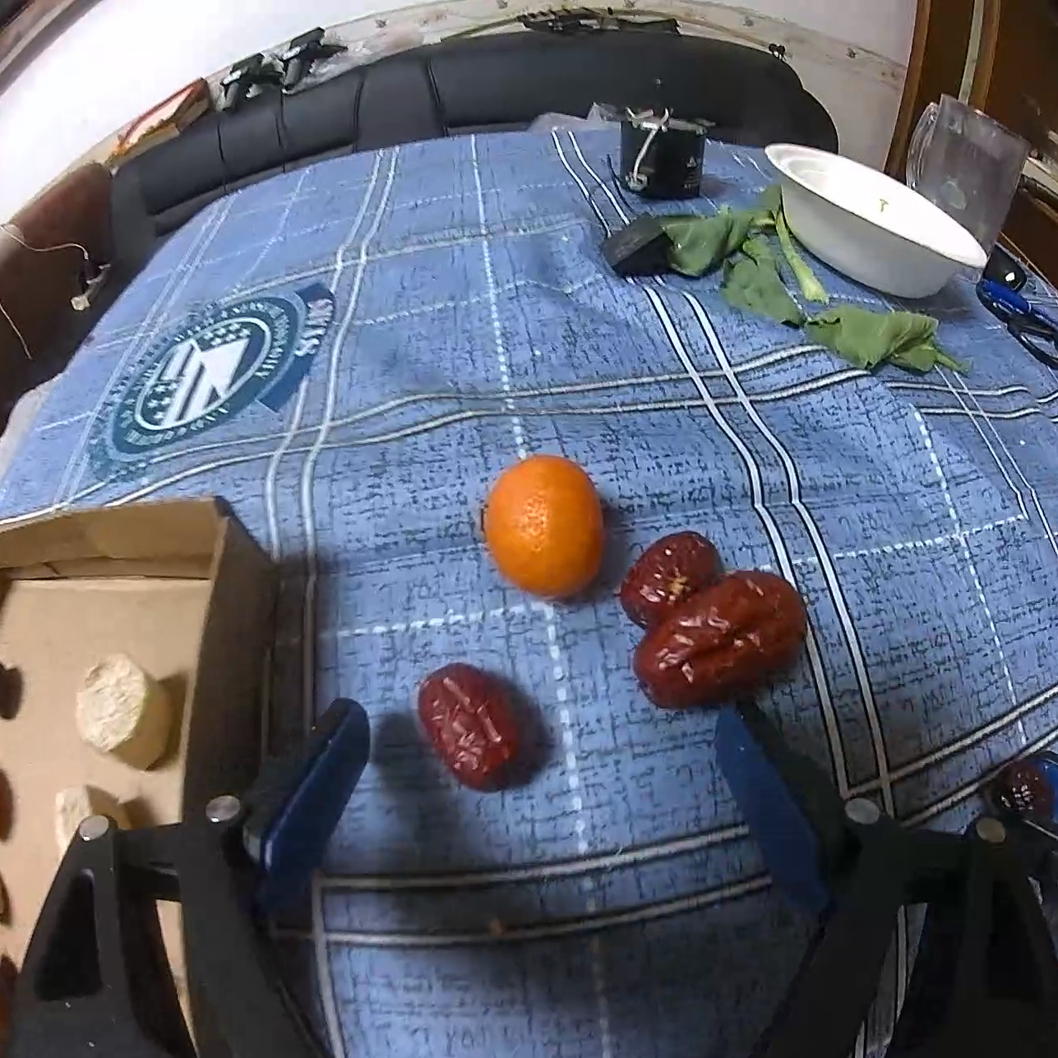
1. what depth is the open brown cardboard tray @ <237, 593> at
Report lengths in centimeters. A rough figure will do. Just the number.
11
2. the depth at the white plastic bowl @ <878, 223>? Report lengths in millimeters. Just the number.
157
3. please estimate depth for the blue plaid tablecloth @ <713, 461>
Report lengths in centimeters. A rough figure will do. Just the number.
15
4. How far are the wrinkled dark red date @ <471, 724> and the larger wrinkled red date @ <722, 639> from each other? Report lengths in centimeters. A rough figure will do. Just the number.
6
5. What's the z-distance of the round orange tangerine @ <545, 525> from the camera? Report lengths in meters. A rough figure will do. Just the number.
0.11
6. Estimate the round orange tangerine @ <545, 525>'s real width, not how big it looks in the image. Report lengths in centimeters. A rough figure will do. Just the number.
3
